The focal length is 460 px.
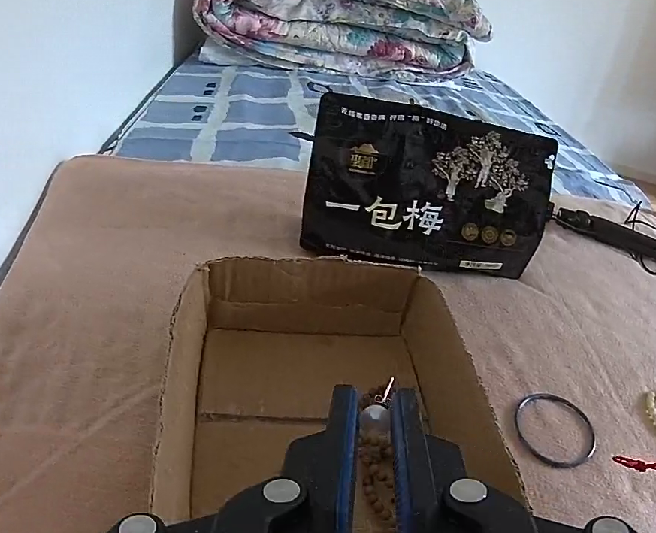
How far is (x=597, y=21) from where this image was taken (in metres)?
1.436

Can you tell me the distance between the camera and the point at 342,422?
0.101 metres

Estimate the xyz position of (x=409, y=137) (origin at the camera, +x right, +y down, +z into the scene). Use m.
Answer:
(0.071, -0.116, 0.399)

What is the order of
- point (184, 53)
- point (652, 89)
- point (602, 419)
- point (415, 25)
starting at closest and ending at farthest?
point (602, 419)
point (415, 25)
point (184, 53)
point (652, 89)

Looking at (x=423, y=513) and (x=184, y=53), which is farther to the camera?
(x=184, y=53)

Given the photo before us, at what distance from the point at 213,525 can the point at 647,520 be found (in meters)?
0.329

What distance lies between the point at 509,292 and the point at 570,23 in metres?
1.596

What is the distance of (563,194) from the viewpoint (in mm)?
709

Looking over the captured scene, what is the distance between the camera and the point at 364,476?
25.6 centimetres

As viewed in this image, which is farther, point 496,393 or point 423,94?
point 423,94

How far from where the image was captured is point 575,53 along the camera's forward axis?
5.005 feet

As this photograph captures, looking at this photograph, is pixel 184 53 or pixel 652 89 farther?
pixel 652 89

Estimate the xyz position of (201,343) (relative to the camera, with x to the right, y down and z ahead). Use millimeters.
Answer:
(-91, 54, 322)

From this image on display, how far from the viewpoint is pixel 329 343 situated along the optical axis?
34.4cm

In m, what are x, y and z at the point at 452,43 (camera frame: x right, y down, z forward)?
(0.310, -0.579, 1.071)

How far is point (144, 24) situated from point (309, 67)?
0.449 m

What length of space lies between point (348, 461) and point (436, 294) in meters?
0.241

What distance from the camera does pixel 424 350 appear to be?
32.2cm

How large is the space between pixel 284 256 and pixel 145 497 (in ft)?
0.848

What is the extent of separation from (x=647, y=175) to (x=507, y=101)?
1246 millimetres

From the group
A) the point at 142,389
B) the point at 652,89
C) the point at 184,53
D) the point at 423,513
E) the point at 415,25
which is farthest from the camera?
the point at 652,89

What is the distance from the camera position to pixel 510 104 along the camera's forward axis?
119.7 cm

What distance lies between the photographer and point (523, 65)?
1.561m
